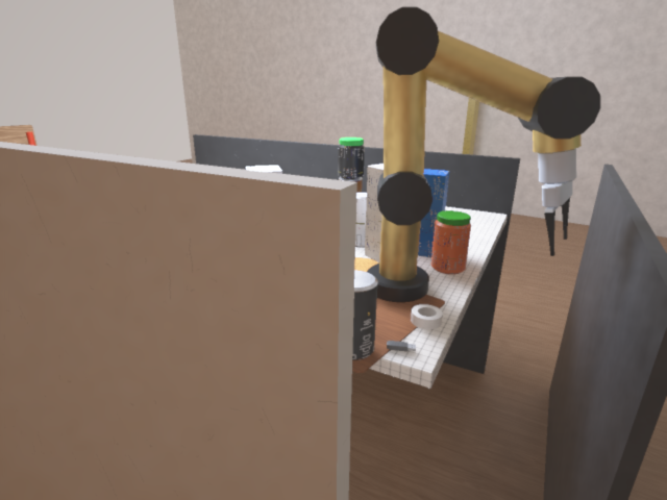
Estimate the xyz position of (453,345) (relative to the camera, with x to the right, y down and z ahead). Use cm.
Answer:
(46.6, 36.9, 160.4)

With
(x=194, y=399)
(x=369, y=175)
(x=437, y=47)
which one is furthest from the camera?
(x=369, y=175)

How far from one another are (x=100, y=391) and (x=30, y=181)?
19.9 centimetres

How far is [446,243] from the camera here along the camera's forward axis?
891 millimetres

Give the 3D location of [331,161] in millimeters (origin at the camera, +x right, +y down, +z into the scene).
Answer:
(-6, -339, 1594)

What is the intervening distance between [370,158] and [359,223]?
0.55m

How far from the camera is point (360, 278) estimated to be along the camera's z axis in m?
0.60

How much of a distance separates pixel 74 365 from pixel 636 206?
91.0 centimetres

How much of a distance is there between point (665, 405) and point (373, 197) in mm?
1337

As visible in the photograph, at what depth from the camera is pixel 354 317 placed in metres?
0.59

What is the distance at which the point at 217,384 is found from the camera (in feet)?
0.99

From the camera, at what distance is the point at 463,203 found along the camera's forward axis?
141.2cm

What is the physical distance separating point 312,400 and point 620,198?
2.800 feet

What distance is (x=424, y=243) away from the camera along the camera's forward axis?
1.00 meters

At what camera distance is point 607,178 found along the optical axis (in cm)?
109.0

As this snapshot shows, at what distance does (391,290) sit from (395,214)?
0.15 m

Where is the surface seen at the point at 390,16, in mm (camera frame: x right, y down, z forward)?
(86, -353, 625)

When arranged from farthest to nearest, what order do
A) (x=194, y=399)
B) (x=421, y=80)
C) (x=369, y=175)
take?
1. (x=369, y=175)
2. (x=421, y=80)
3. (x=194, y=399)

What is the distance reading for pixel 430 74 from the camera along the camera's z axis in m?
0.68

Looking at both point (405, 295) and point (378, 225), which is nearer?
point (405, 295)

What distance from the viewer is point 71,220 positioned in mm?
321

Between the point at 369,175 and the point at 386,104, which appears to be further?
the point at 369,175

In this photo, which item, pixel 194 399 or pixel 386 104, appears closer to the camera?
pixel 194 399
